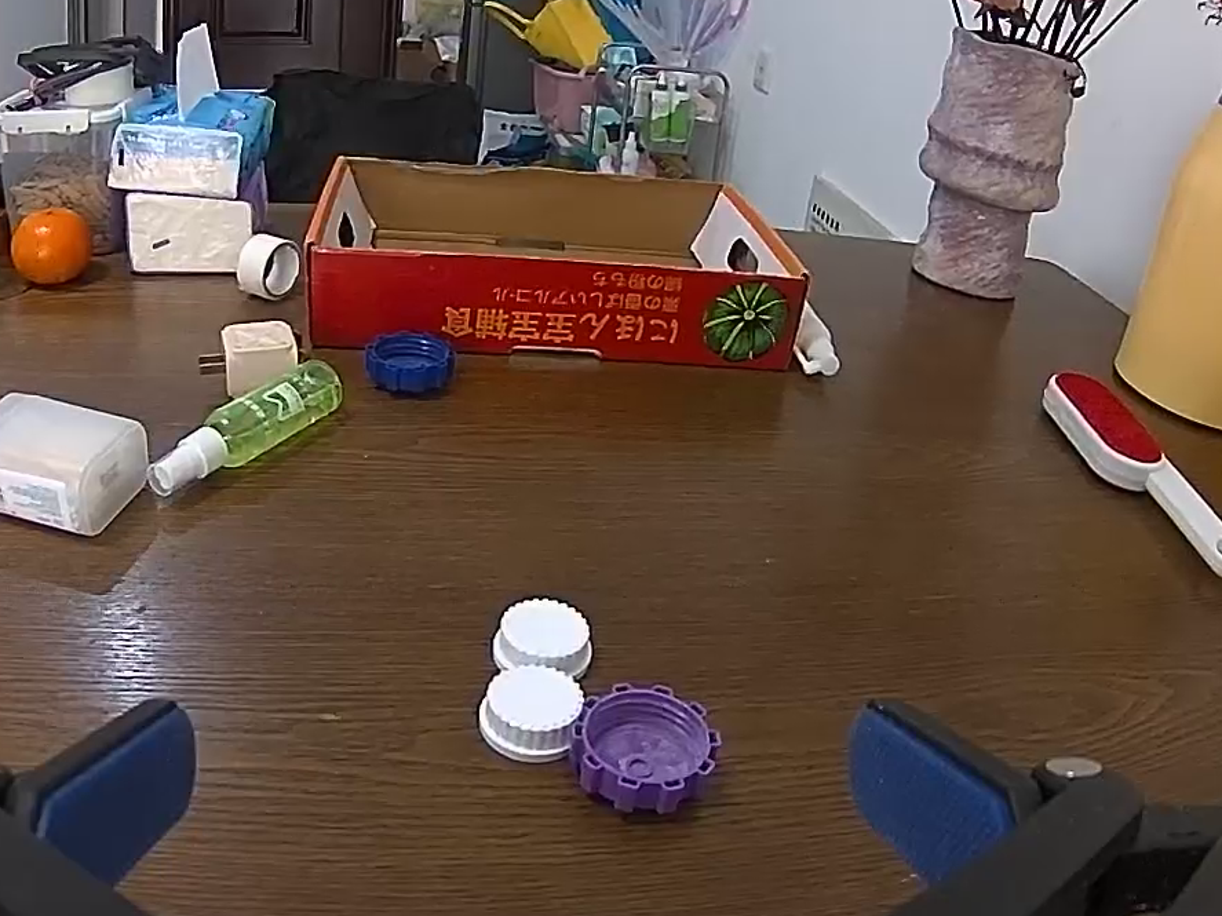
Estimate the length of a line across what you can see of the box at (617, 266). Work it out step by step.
Real size ~ 33.0 cm
Edge pixels: (307, 250), (805, 276)
Apparent size = sqrt((805 - 307)**2 + (276 - 250)**2) = 499 px
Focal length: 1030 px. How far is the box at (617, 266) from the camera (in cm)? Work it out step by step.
Depth = focal length * real size / apparent size = 1030 * 33.0 / 499 = 68.1 cm
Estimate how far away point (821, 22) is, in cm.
181.7
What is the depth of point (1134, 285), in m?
0.981
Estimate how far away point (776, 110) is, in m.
2.045
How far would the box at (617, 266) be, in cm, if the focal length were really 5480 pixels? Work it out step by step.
Depth = focal length * real size / apparent size = 5480 * 33.0 / 499 = 362.4 cm
